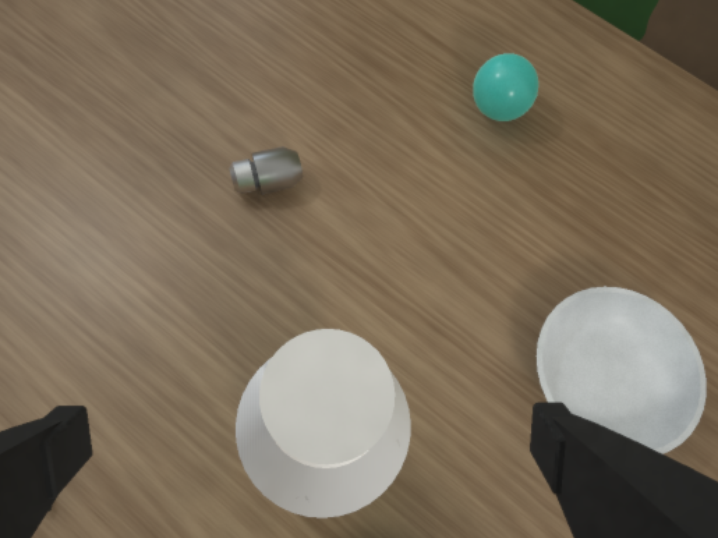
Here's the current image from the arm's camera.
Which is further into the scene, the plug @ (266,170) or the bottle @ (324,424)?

plug

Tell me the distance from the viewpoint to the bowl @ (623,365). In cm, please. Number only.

30.2

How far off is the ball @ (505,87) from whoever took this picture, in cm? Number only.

33.0

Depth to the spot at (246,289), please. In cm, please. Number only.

30.7

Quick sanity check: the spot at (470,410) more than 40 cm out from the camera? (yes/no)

No.

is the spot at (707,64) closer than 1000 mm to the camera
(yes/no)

Yes.

